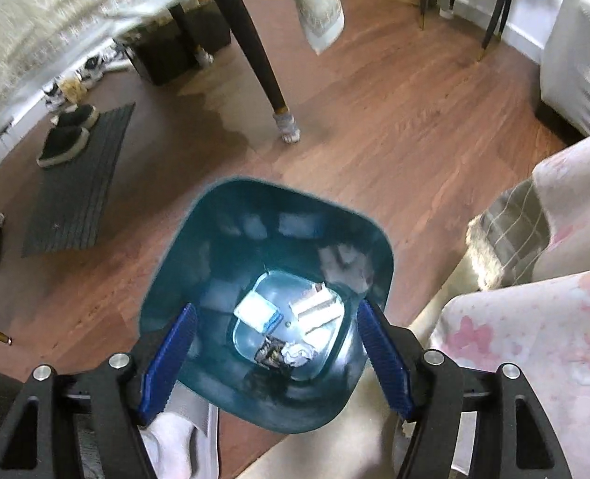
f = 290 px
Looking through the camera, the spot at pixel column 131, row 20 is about 213 mm away.
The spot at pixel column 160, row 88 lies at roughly 847 mm from the camera.
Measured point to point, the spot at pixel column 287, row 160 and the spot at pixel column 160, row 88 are 614 mm apart.
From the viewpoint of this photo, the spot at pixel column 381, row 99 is 728 mm away.
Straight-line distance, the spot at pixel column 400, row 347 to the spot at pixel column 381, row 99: 806 mm.
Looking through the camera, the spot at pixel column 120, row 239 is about 622 mm away.
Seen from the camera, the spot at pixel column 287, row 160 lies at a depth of 665 mm.
